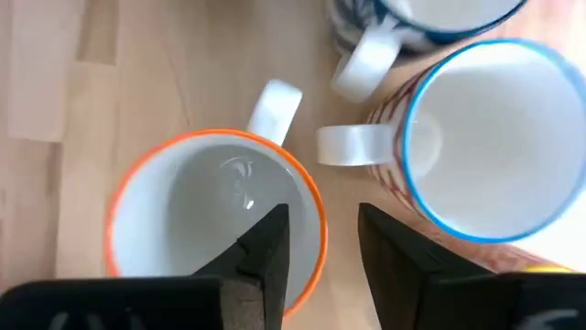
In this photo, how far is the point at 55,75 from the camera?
0.808 feet

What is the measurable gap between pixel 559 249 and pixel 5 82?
1.737ft

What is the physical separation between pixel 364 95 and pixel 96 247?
262mm

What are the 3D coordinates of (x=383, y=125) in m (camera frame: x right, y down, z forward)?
(0.037, -0.018, 0.131)

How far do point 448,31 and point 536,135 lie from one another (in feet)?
0.20

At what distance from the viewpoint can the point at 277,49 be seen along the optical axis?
0.703 feet

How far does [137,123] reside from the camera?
0.835ft

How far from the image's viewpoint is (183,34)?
8.23 inches

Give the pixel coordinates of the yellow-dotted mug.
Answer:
(215, 211)

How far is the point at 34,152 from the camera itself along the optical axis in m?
0.25

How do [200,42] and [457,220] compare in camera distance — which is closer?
[457,220]

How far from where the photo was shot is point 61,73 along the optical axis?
0.809ft

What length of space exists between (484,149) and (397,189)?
41 mm

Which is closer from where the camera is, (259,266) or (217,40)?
(259,266)

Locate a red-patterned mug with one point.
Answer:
(476,137)

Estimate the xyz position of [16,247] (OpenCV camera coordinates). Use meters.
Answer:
(-0.242, 0.070, 0.254)

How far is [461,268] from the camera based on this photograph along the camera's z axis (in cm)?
6.3

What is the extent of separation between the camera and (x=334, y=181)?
8.87 inches

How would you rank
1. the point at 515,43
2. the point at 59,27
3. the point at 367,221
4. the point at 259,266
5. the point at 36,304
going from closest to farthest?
the point at 36,304 < the point at 259,266 < the point at 367,221 < the point at 515,43 < the point at 59,27
